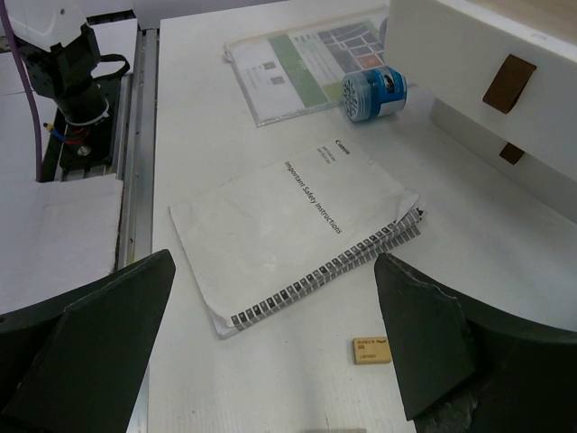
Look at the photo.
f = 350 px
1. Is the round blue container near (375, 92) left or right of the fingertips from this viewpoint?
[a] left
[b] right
b
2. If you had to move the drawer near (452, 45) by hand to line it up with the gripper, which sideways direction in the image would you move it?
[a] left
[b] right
a
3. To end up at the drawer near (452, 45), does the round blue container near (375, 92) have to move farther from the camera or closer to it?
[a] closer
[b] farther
a
